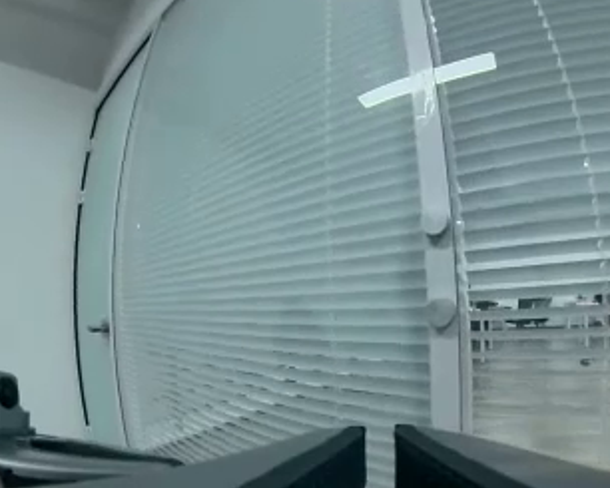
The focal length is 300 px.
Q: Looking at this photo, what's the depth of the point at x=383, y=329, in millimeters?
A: 403
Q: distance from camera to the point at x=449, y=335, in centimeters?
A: 33.2
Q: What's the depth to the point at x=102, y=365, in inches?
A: 50.7
